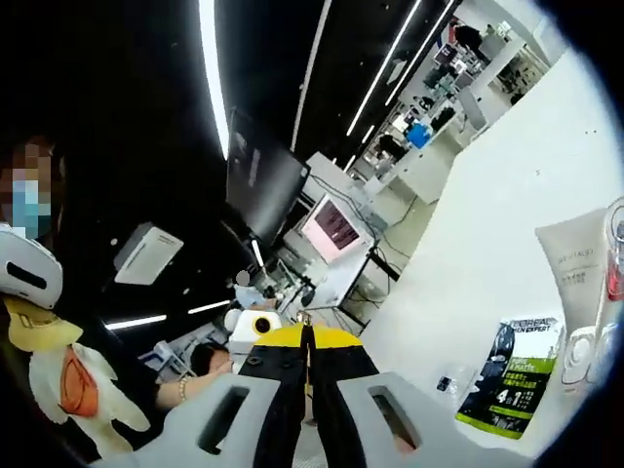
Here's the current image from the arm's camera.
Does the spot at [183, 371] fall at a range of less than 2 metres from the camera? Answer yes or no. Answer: no
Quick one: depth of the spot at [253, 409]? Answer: ~0.04 metres
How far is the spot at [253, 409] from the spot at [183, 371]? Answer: ~5.99 metres
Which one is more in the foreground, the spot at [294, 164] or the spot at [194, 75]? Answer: the spot at [294, 164]
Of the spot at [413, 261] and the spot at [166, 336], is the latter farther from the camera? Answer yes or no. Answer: yes
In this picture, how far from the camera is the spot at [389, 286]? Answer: ~2.05 metres
